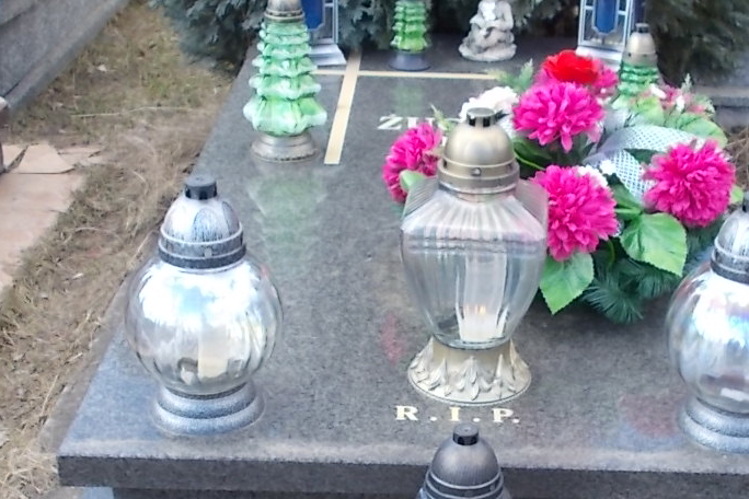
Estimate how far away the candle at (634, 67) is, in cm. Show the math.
Edge pixels: (642, 22), (633, 98)
Actual span: about 16.7 cm
Span in pixels = sqrt((642 - 633)^2 + (98 - 22)^2) = 77 px
Focal length: about 1320 px
Depth = focal length * actual span / span in pixels = 1320 * 16.7 / 77 = 286.3 cm
